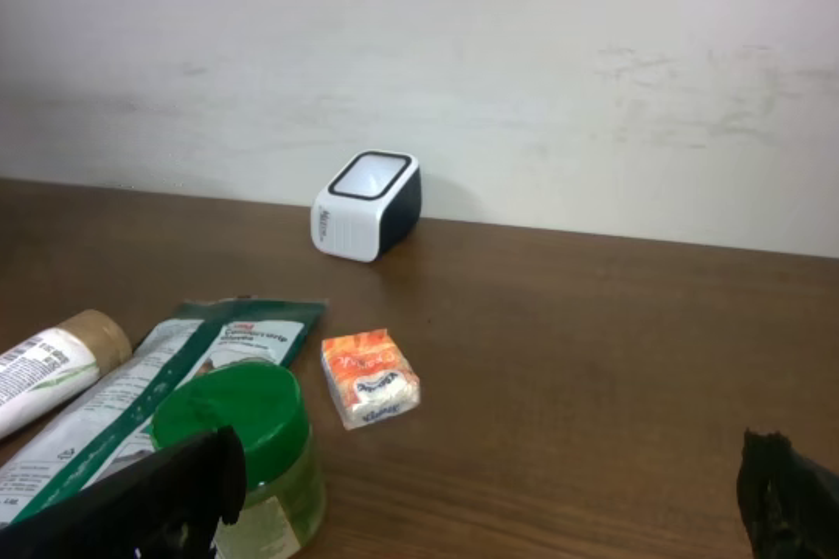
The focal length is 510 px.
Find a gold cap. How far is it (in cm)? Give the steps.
Location: (89, 325)
Edges: (78, 314), (120, 362)
Size in the image = √((120 - 78)² + (362 - 314)²) = 64 px
Actual size ≈ 4.8 cm
Depth = focal length × actual size / size in the image = 510 × 4.8 / 64 = 38.2 cm
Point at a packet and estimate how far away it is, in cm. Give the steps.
Location: (373, 379)
Edges: (330, 387), (407, 361)
Size in the image = √((407 - 330)² + (387 - 361)²) = 81 px
Actual size ≈ 5.4 cm
Depth = focal length × actual size / size in the image = 510 × 5.4 / 81 = 34.0 cm
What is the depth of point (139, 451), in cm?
29.2
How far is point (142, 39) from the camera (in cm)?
64.4
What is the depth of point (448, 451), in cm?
31.8
